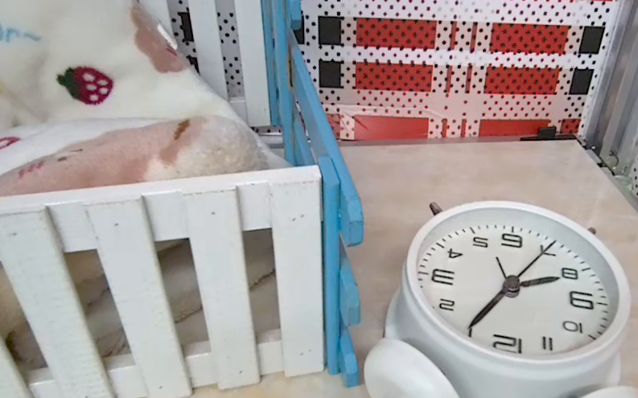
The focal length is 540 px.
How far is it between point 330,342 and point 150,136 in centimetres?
11.3

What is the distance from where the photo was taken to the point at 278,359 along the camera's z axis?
0.25 meters

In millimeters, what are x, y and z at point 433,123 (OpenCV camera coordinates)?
(109, -63, 504)

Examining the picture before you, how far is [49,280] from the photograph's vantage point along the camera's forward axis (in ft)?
0.68

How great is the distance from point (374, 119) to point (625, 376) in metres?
0.31

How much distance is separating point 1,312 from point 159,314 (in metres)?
0.06

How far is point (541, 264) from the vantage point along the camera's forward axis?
25.5 centimetres

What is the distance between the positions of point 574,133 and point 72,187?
453 mm

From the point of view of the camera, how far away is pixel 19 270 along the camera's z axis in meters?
0.20

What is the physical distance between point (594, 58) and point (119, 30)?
38.9 centimetres

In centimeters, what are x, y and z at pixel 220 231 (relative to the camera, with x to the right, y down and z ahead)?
(-3.6, 1.3, 21.2)

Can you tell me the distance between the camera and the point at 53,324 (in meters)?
0.22

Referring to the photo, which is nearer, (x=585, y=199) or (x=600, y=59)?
(x=585, y=199)

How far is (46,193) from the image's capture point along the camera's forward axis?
201 mm

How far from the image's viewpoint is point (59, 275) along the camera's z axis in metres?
0.21

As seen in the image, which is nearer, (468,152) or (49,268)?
(49,268)

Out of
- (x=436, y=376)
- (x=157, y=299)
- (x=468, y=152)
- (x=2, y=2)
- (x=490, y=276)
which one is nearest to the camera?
(x=436, y=376)

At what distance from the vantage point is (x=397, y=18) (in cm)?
46.5

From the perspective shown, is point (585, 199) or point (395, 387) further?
point (585, 199)

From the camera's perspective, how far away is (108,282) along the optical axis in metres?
0.22

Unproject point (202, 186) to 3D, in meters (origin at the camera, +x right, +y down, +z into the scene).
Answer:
(-0.041, -0.003, 0.204)

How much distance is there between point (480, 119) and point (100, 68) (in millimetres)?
317

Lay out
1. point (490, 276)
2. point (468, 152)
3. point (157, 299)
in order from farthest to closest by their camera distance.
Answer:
point (468, 152)
point (490, 276)
point (157, 299)
